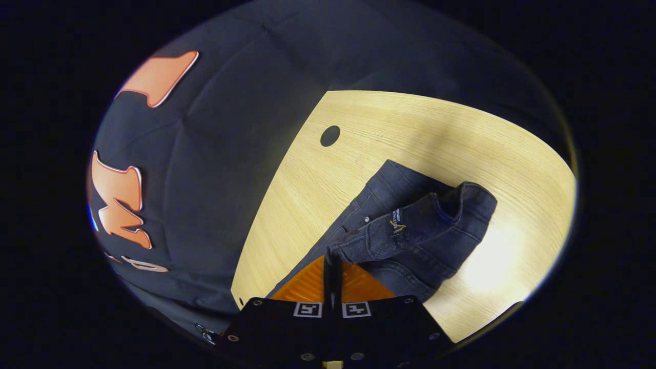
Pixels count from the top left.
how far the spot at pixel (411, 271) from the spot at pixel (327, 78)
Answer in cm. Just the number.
52.3

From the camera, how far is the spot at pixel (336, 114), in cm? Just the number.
33.2

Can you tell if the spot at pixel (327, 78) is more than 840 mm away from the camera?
no

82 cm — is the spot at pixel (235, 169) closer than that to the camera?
yes

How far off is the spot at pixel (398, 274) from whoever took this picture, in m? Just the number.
0.151

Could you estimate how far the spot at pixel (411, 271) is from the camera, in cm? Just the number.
14.4

